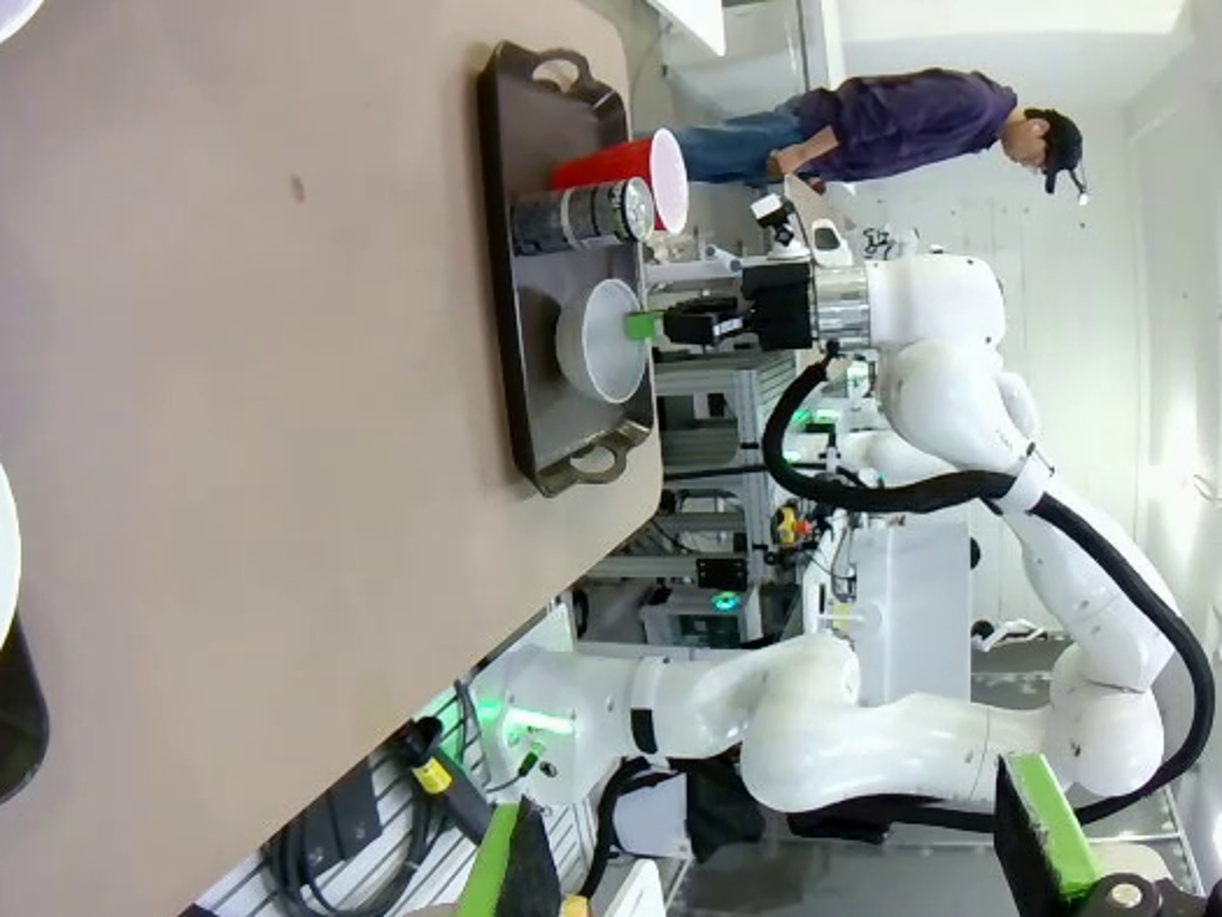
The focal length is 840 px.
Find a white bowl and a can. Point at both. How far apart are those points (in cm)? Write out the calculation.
White bowl: at (601, 361), depth ≈ 77.2 cm
Can: at (601, 215), depth ≈ 63.0 cm
Gap across the image ≈ 9.8 cm
Depth gap = 77.2 − 63.0 = 14.2 cm
Total distance = √(gap across the image² + depth gap²) = √(9.8² + 14.2²) = 17.3 cm
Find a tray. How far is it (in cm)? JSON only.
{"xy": [571, 441], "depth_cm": 79.5}
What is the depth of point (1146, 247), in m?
4.02
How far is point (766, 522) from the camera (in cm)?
222.9
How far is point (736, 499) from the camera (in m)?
2.35
